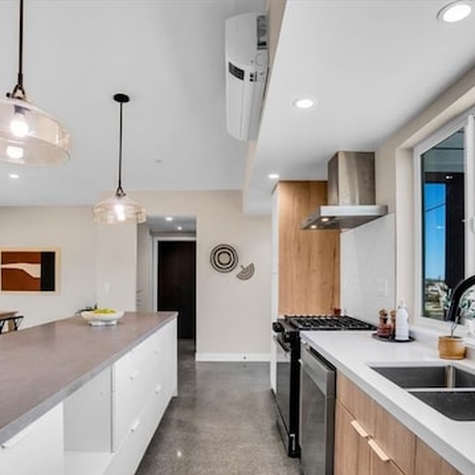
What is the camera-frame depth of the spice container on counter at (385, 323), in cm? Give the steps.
Opposite edges: (387, 309), (384, 338)
Actual size across the line of sight ≈ 16.7 cm
Size in pixels = √((387 - 384)² + (338 - 309)²) = 29 px
Focal length ≈ 360 px
Distance from the camera = focal length × actual size / size in pixels = 360 × 16.7 / 29 = 207.3 cm
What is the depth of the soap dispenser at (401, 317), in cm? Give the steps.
Opposite edges: (402, 299), (401, 341)
Actual size across the line of sight ≈ 23.5 cm
Size in pixels = √((402 - 401)² + (341 - 299)²) = 42 px
Distance from the camera = focal length × actual size / size in pixels = 360 × 23.5 / 42 = 201.4 cm
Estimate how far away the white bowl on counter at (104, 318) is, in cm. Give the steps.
Opposite edges: (80, 314), (124, 314)
Actual size across the line of sight ≈ 33.1 cm
Size in pixels = 124 - 80 = 44 px
Distance from the camera = focal length × actual size / size in pixels = 360 × 33.1 / 44 = 270.8 cm
